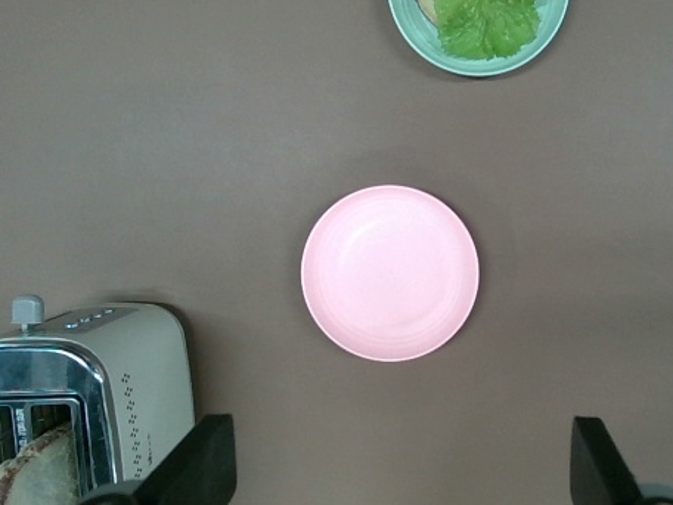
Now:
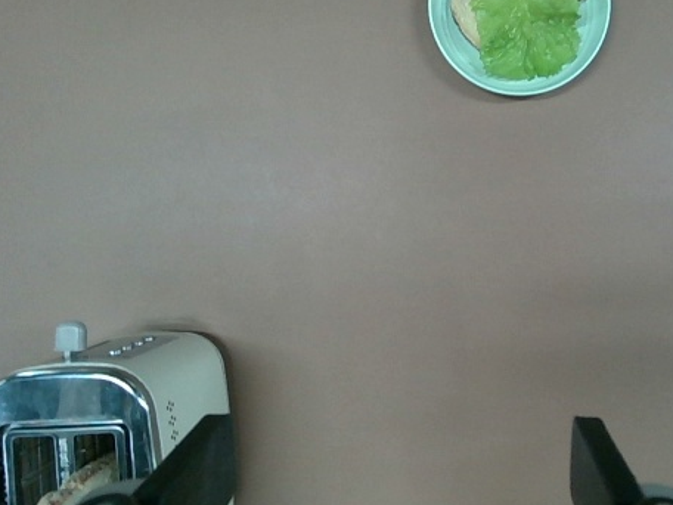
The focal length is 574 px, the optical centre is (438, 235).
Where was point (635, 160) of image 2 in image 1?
[590, 142]
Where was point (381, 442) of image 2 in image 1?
[338, 410]
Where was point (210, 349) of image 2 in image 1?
[170, 321]
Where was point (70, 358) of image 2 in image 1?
[27, 331]
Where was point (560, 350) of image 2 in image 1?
[511, 326]
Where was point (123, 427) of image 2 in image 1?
[78, 398]
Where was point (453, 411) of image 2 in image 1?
[408, 382]
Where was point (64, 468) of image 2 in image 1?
[21, 436]
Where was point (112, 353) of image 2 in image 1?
[69, 326]
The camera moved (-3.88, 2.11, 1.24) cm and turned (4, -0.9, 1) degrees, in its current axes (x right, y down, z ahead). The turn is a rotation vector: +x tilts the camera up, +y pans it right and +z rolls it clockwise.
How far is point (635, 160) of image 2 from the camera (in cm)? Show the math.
In image 1: (590, 142)
Lens distortion: small
Without the rotation = (590, 142) rotated by (-4, 0.9, -1) degrees = (597, 180)
Shift in x = 597 - 635 = -38 px
Pixels from centre = 597 - 438 = 159 px
Depth = (focal length × move right - pixels from centre × move ahead) / shift = (574 × (-3.88) - 159 × 1.24) / (-38) = (-2227.12 - 197.16) / (-38) = -2424.28 / (-38) = 63.8 cm
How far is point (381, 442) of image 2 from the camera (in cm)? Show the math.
In image 1: (338, 410)
Lens distortion: small
Without the rotation = (338, 410) rotated by (-4, 0.9, -1) degrees = (348, 456)
Shift in x = 348 - 381 = -33 px
Pixels from centre = 348 - 438 = -90 px
Depth = (focal length × move right - pixels from centre × move ahead) / shift = (574 × (-3.88) - (-90) × 1.24) / (-33) = (-2227.12 - (-111.6)) / (-33) = -2115.52 / (-33) = 64.1 cm
